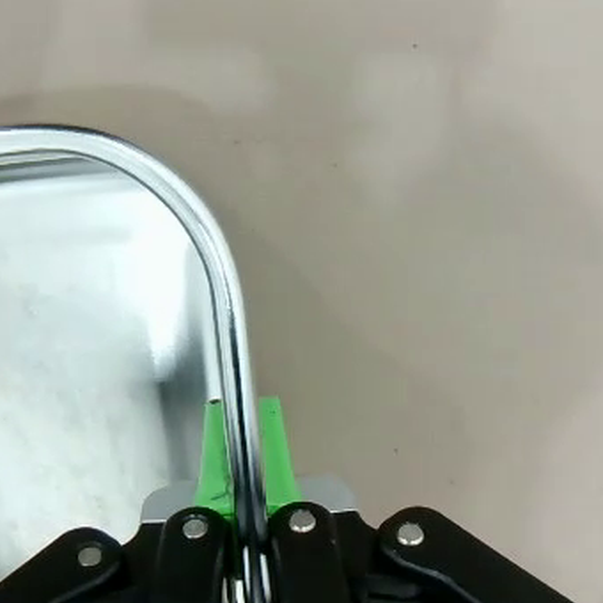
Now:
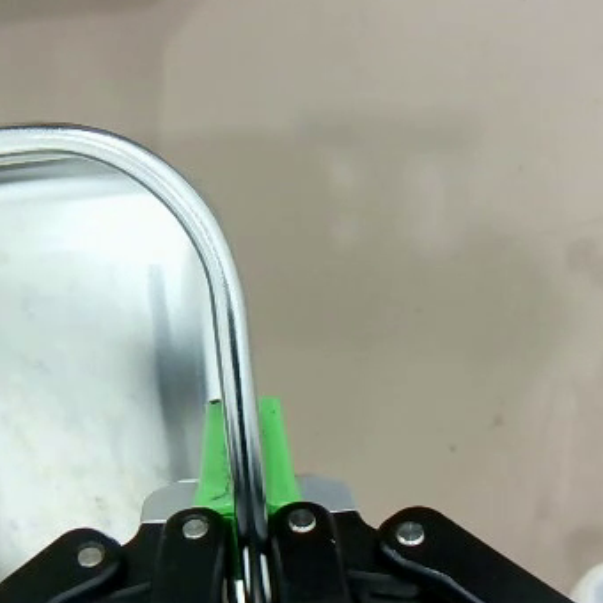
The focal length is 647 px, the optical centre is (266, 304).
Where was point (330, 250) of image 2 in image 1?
[315, 368]
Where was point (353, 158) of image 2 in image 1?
[390, 200]
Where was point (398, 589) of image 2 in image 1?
on the gripper
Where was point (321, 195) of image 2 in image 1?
[314, 265]
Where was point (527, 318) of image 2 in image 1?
out of view
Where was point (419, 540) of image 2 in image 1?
on the gripper
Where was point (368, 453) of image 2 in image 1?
out of view
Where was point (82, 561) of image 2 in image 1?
on the gripper
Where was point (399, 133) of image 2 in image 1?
[489, 165]
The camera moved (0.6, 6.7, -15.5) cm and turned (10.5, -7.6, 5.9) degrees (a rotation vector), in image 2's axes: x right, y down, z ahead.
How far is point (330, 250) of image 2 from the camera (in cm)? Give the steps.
Same point in image 1: (315, 368)
Lens distortion: small
Without the rotation = (315, 368) rotated by (-10.5, 7.6, -5.9) degrees = (419, 484)
Disparity in y = 484 - 250 = 234 px
Pixels from centre = 484 - 304 = 180 px
Depth = (focal length * move down - pixels from centre * move ahead) / disparity = (647 * 6.7 - 180 * (-15.5)) / 234 = (4334.9 - (-2790)) / 234 = 7124.9 / 234 = 30.4 cm
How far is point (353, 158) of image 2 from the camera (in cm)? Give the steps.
Same point in image 1: (390, 200)
Lens distortion: small
Without the rotation = (390, 200) rotated by (-10.5, 7.6, -5.9) degrees = (474, 301)
Disparity in y = 301 - 158 = 143 px
Pixels from centre = 301 - 304 = -3 px
Depth = (focal length * move down - pixels from centre * move ahead) / disparity = (647 * 6.7 - (-3) * (-15.5)) / 143 = (4334.9 - 46.5) / 143 = 4288.4 / 143 = 30.0 cm
